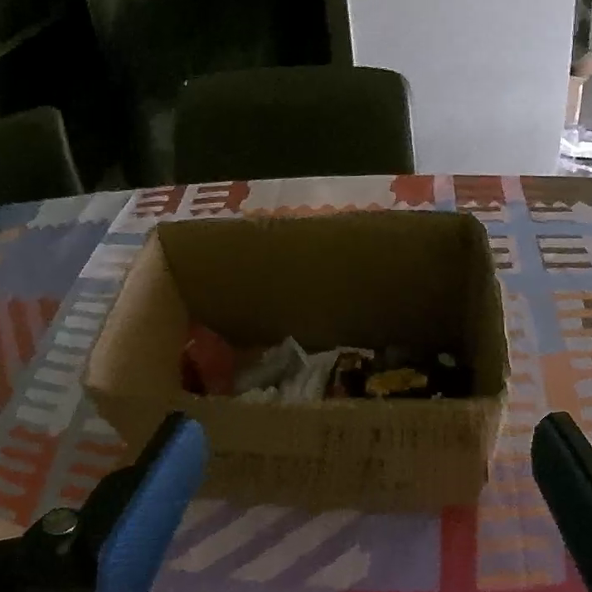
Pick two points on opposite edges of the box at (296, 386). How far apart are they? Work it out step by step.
True size ≈ 19.7 cm
Edge pixels: (296, 218), (296, 505)
Apparent size = 505 - 218 = 287 px
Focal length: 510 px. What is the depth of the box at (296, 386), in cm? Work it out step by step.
Depth = focal length × true size / apparent size = 510 × 19.7 / 287 = 35.0 cm
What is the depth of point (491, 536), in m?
0.316
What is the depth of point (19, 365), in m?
0.461
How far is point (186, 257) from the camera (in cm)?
36.7
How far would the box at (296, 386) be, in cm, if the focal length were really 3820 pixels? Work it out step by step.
Depth = focal length × true size / apparent size = 3820 × 19.7 / 287 = 262.2 cm
